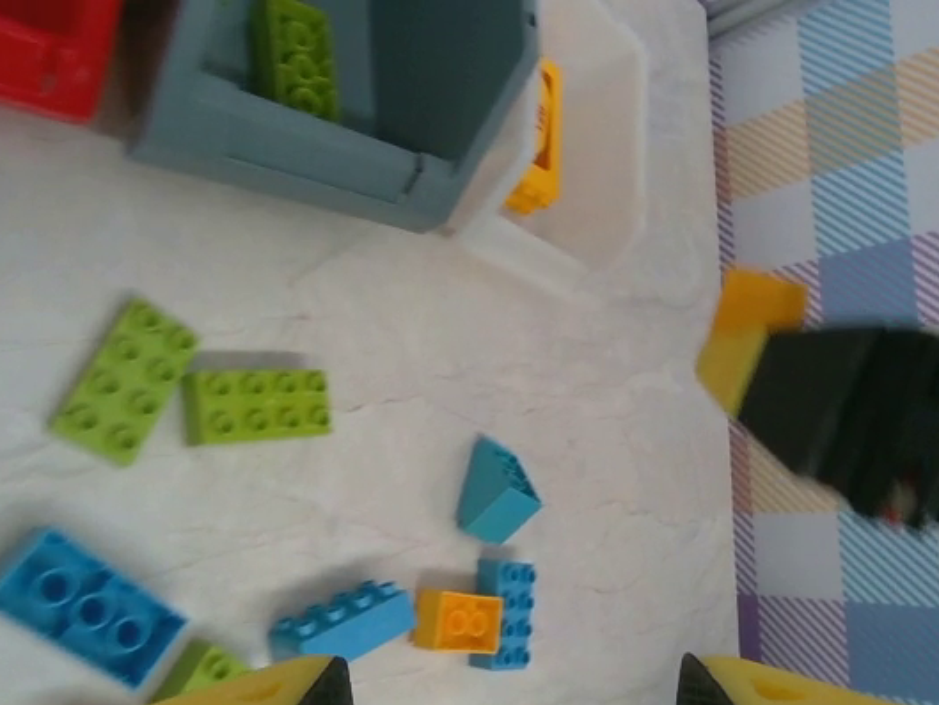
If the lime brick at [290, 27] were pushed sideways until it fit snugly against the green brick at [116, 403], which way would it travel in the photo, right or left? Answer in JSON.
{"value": "left"}
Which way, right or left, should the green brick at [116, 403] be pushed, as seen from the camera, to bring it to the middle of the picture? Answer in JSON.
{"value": "right"}
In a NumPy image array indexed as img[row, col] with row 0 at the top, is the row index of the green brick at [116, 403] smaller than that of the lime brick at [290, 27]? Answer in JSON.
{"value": "no"}
